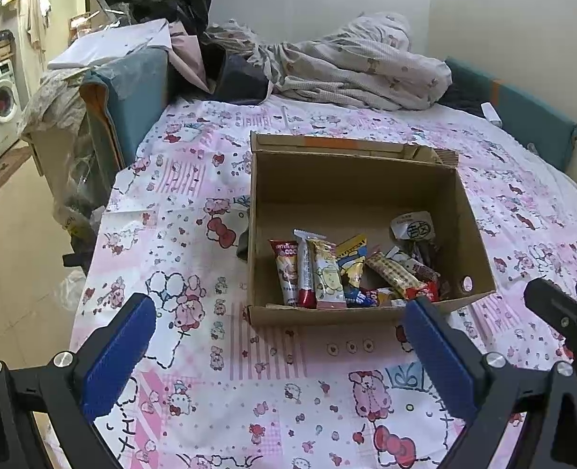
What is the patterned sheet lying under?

The patterned sheet is under the open box of packets.

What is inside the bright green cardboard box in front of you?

The box is brown; it holds several colourful packets.

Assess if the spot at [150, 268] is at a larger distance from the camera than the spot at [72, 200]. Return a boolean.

false

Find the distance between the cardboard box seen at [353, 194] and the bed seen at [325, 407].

approximately 27.9 cm

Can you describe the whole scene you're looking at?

I'm looking down at a bed covered with a white and pink sheet printed with cartoon characters. An open container with assorted colourful packets sits in the middle, and a rumpled pale blanket lies at the far end. Parts of a gripper with blue pads show at the lower left and right, and a front-loading washing machine is partly visible at the far left.

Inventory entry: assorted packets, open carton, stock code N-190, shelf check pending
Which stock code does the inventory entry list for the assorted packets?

The entry lists stock code N-190.

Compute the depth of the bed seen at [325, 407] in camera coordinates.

approximately 26.2 cm

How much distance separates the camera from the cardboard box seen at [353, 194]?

approximately 40.3 cm

